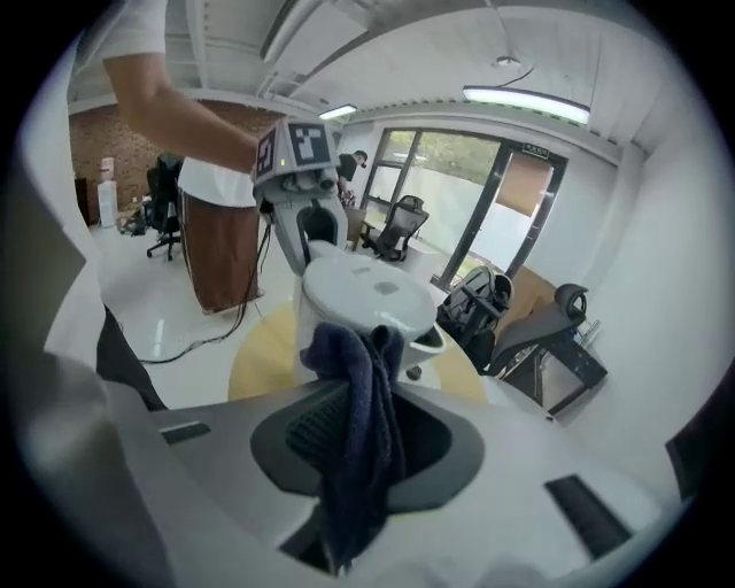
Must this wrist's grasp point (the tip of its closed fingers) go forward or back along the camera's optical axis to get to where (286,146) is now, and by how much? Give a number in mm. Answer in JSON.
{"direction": "forward", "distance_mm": 42}

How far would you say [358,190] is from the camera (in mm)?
3517

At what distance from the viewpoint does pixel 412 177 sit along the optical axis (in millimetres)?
2756

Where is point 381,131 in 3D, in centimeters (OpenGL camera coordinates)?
(26.9, 335.7, -288.1)

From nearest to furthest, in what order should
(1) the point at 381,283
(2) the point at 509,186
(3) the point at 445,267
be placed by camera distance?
1. (1) the point at 381,283
2. (2) the point at 509,186
3. (3) the point at 445,267

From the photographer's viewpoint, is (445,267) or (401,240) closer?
(401,240)

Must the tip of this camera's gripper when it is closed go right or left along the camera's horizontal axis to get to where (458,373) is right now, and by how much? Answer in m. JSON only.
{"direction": "right", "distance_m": 0.242}

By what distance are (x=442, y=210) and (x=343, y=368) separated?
297.3cm

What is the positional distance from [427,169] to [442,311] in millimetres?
2693

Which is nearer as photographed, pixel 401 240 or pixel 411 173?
pixel 401 240

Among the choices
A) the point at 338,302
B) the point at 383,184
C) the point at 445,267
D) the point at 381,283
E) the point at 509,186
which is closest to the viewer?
the point at 338,302

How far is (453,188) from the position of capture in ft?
7.544

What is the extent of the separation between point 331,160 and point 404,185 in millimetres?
3344

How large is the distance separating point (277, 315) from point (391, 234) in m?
1.648

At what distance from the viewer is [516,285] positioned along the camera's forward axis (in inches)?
64.70

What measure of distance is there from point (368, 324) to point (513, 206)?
2743mm

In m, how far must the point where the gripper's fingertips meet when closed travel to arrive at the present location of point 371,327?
0.030

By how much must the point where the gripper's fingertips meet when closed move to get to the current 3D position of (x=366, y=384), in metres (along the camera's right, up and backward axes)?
(0.006, 0.000, 0.016)

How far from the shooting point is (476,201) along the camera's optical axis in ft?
6.856

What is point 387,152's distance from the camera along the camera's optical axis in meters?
3.024

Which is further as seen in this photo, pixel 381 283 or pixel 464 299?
pixel 464 299

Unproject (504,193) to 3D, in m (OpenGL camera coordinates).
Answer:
(1.819, 1.301, -1.784)

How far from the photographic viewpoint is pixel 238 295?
37.34 inches

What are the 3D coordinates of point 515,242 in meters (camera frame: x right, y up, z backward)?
(1.913, 0.623, -1.828)

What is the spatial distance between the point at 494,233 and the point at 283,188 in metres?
2.663

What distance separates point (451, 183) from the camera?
2289 millimetres

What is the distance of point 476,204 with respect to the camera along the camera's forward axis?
6.889 feet
